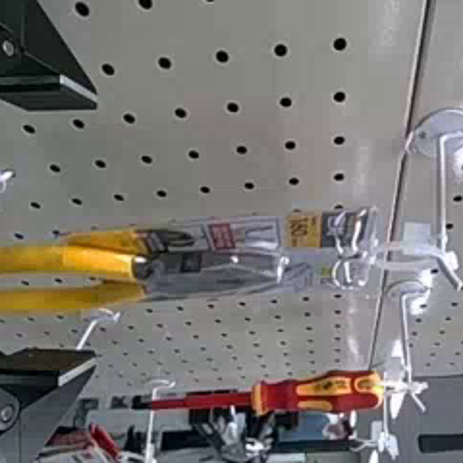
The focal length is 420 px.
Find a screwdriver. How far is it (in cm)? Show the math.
Location: (344, 390)
Edge pixels: (264, 382), (265, 413)
Apparent span = √((265 - 264)² + (413 - 382)²) = 31 px
Physical span ≈ 2.4 cm
Depth = focal length × physical span / apparent span = 420 × 2.4 / 31 = 32.5 cm
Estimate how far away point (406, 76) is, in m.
0.219
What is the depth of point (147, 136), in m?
0.242
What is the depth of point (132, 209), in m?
0.287
